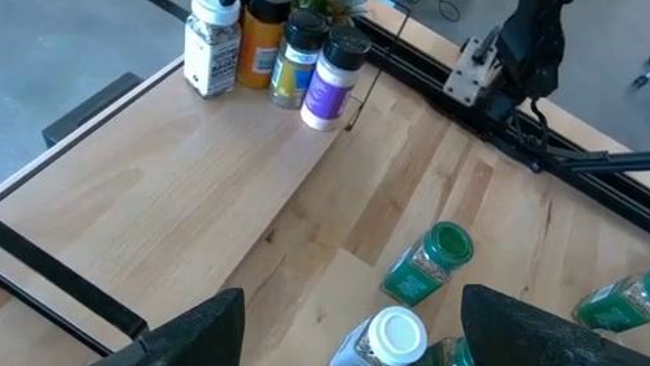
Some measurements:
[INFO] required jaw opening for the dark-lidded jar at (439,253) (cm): 4.6
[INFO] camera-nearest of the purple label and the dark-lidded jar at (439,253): dark-lidded jar
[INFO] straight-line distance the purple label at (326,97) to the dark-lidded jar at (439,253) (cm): 20.7
